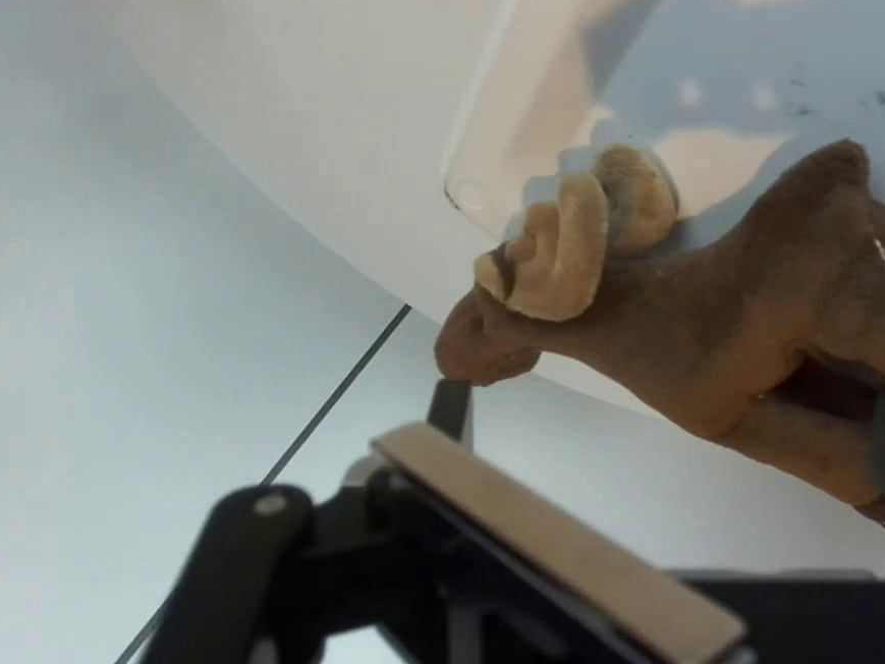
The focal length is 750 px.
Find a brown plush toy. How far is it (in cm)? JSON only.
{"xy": [755, 329], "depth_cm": 21.6}
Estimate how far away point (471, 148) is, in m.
0.287
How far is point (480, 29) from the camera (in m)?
0.446
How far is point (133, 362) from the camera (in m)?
0.929
